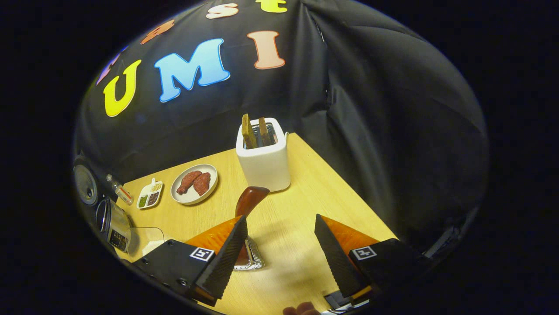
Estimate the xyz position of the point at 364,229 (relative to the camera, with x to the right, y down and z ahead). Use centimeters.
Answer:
(19.7, 17.8, 24.4)

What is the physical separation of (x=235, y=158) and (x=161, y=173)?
44.0 cm

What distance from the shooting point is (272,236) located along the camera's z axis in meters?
0.273

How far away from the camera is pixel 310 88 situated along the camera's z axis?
2.370 ft

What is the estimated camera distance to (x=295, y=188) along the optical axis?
0.392 m

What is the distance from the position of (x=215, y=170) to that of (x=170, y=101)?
0.453m

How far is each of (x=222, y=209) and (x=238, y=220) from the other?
26.6 centimetres

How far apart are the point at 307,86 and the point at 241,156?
2.270ft

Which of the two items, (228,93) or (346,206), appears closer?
(346,206)

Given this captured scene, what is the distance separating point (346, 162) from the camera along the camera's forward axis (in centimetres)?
81.9

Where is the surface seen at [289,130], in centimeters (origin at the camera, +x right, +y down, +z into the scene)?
(6.5, -22.1, 85.6)

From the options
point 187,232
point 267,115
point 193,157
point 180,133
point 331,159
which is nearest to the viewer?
point 187,232

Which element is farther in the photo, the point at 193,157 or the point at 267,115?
the point at 267,115

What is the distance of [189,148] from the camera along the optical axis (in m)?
0.607

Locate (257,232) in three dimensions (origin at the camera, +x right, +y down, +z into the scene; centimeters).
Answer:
(-5.1, 18.9, 28.4)

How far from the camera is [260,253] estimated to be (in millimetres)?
237

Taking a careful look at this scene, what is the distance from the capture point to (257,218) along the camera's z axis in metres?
0.321

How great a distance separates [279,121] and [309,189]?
1.782 ft

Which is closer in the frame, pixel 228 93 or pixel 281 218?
pixel 281 218

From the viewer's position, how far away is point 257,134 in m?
0.391

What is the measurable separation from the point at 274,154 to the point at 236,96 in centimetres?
48.5

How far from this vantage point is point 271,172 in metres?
0.343

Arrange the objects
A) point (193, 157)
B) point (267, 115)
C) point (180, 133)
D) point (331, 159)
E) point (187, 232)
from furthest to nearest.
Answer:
point (331, 159) > point (267, 115) > point (193, 157) > point (180, 133) > point (187, 232)
